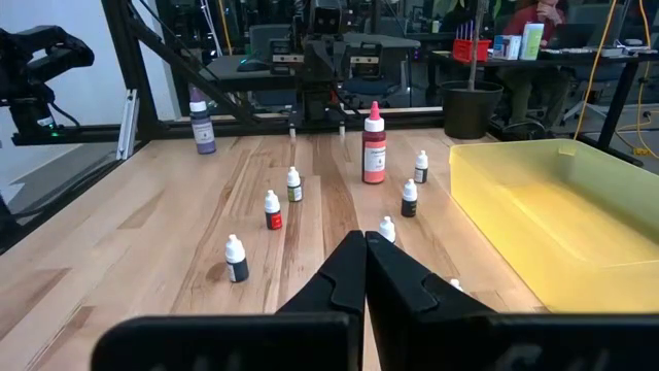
Input: Going 0.62m along the direction the fingers point: short of the small dark food coloring bottle at pixel (273, 209) still?
Output: No
Input: L/R offset to the small dark food coloring bottle at pixel (273, 209) from the tips? Answer in a sentence.
Output: I need to move sideways to line up with the small dark food coloring bottle at pixel (273, 209), and the move is 0.080m to the left.
